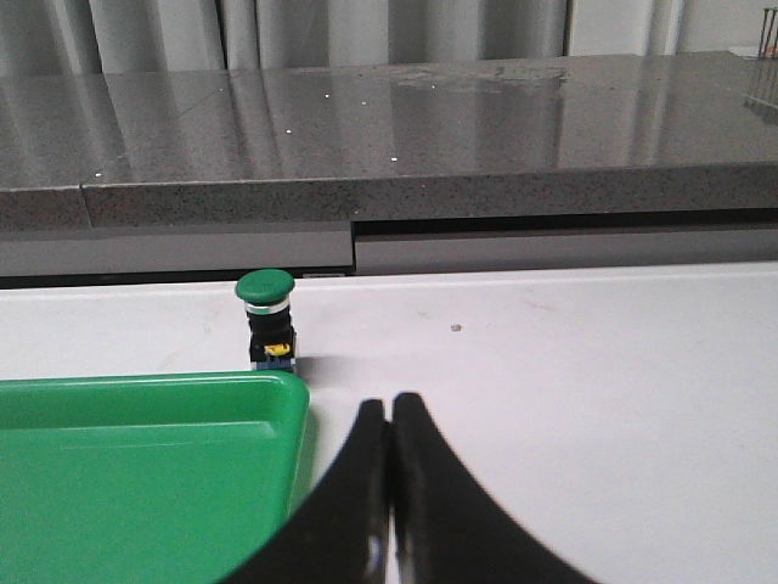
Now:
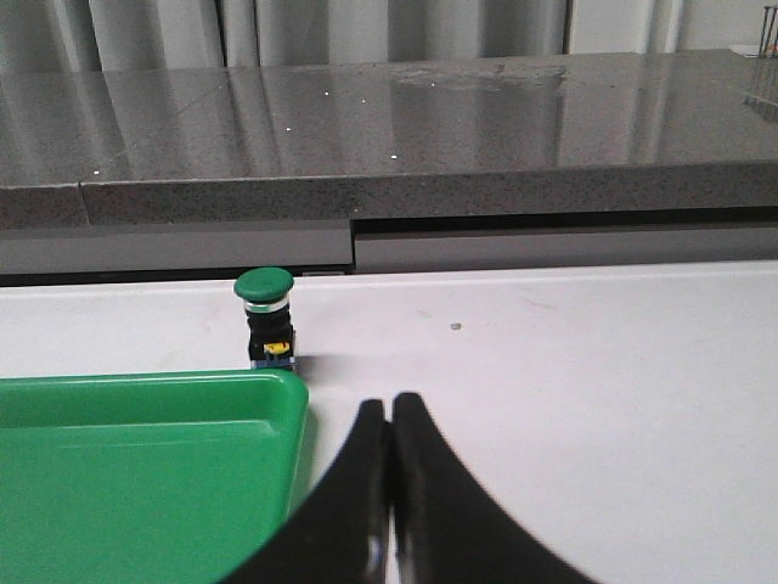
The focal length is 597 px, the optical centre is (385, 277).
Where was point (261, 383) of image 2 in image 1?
[262, 385]
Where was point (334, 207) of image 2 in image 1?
[335, 209]
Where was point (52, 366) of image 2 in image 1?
[54, 368]
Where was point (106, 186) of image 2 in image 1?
[107, 189]
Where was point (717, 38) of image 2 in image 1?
[717, 40]
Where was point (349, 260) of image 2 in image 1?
[350, 262]
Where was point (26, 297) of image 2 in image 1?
[27, 299]
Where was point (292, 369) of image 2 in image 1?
[293, 370]
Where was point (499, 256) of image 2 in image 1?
[499, 257]
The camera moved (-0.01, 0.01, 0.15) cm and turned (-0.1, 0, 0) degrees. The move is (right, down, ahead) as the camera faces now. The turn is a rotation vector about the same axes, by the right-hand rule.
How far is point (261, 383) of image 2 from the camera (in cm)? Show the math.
In image 1: (262, 385)
Lens distortion: small
With the camera's turn undone = (262, 385) rotated by (0.1, 0, 0) degrees = (262, 384)
Disparity in x = 262 - 261 = 1 px, too small to triangulate
Depth by eye: about 38.2 cm
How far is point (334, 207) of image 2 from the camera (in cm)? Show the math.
In image 1: (335, 209)
Lens distortion: small
With the camera's turn undone = (335, 209) rotated by (0.1, 0, 0) degrees = (335, 208)
Disparity in x = 335 - 334 = 1 px, too small to triangulate
Depth by eye: about 52.1 cm
